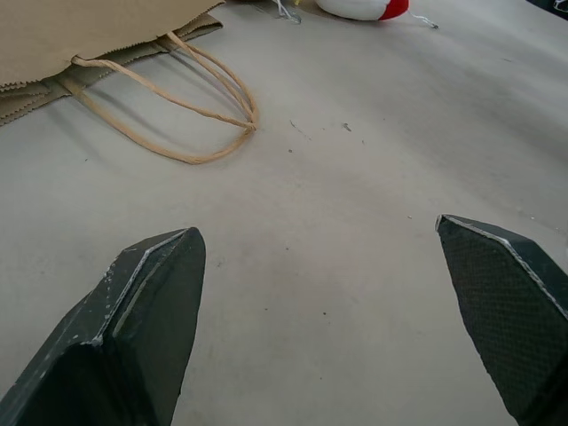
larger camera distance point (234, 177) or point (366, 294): point (234, 177)
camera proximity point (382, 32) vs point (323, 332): point (323, 332)
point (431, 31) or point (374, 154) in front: point (374, 154)
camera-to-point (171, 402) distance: 7.0 cm
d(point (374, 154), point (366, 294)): 9.5 cm
